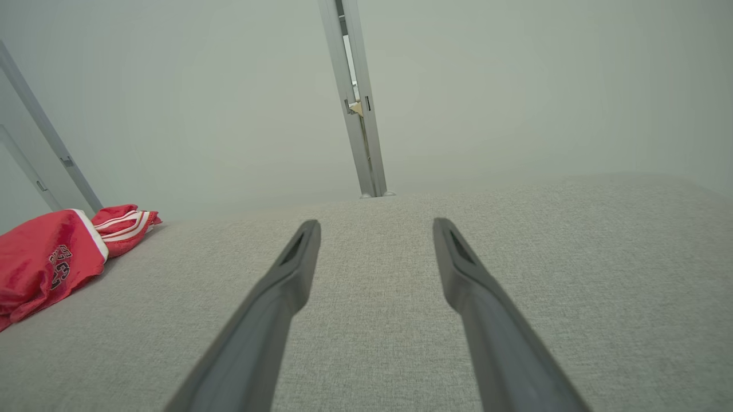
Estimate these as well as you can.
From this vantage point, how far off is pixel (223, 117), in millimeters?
Roughly 767 mm.
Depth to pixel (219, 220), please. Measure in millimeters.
Roughly 528 mm.
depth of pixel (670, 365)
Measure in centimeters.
Roughly 17.6 cm.
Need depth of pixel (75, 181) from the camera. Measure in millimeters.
Roughly 937 mm.
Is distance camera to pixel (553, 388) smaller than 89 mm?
Yes.
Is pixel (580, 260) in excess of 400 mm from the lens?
No.
